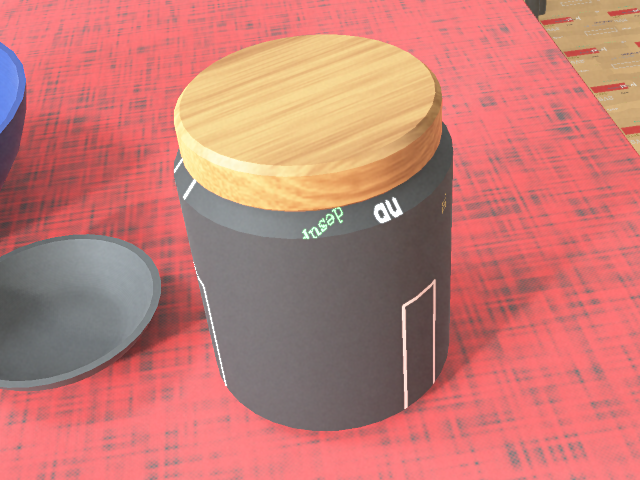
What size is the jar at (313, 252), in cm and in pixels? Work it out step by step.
Real size ≈ 12.8 cm
Endpoints: (313, 35), (313, 430)
Size in the image = 430 − 35 = 395 px
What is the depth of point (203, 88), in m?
0.259
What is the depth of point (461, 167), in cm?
40.3
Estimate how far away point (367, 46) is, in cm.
27.1
